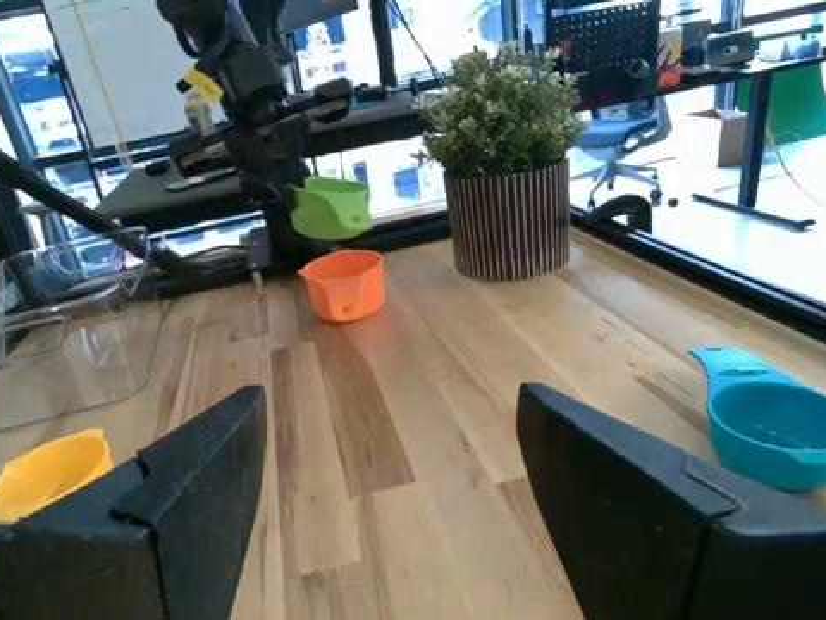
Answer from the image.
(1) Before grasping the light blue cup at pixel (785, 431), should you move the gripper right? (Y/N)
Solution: Y
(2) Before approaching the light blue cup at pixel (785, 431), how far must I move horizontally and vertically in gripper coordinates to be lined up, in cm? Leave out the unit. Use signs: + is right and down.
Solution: 23.7, 11.6
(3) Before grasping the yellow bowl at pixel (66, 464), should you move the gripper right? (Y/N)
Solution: N
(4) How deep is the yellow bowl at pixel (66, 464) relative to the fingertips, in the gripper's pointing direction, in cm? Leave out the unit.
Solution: 22.6
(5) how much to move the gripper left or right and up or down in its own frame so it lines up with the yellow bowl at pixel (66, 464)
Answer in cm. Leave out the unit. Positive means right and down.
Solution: -20.4, 17.6
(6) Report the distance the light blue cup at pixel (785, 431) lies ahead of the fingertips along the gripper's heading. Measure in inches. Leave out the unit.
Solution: 6.8
